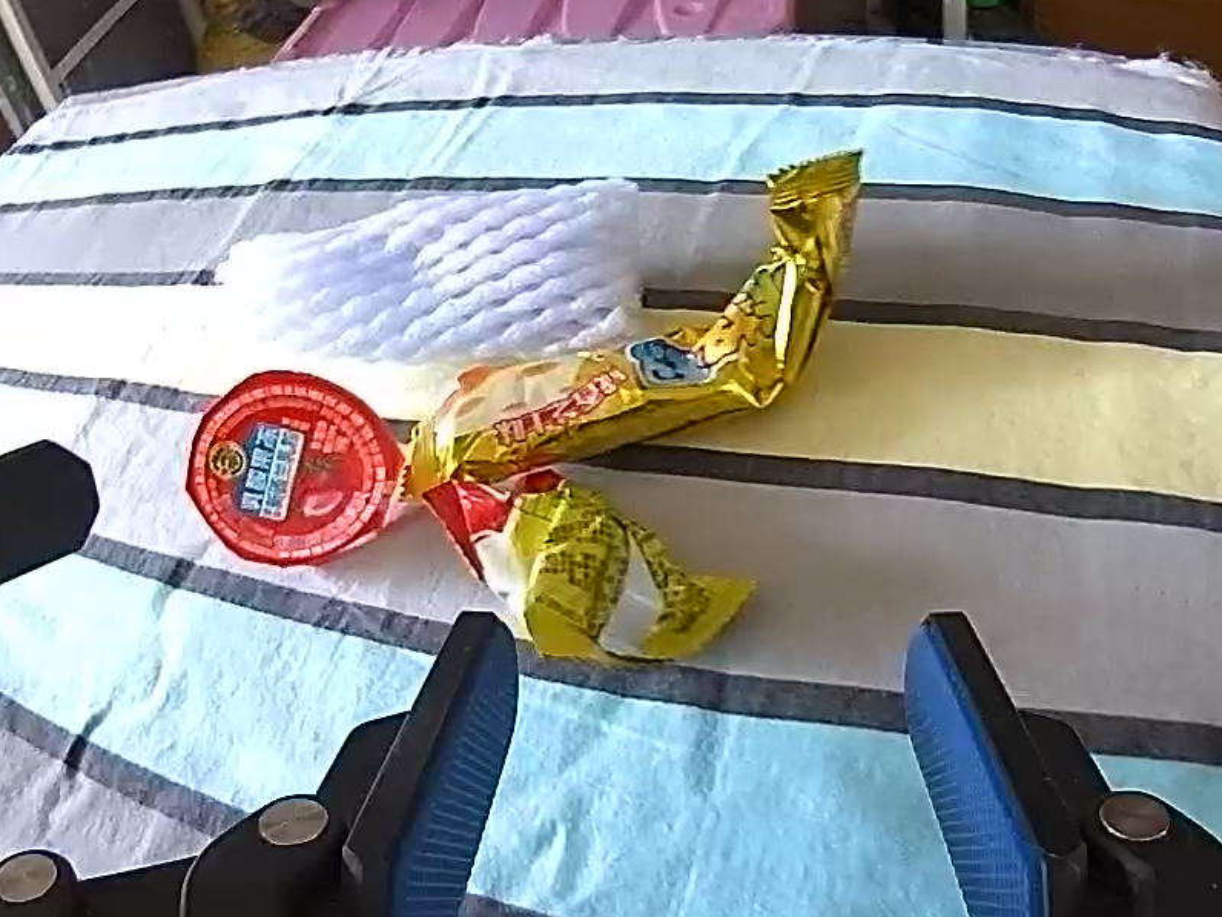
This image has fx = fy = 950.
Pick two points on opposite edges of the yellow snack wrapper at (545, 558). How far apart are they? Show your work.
Actual size ≈ 6.0 cm
Opposite edges: (429, 490), (697, 647)
Size in pixels = √((697 - 429)² + (647 - 490)²) = 311 px
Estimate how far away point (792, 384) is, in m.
0.214
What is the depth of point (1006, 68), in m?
0.298
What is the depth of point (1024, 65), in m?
0.298
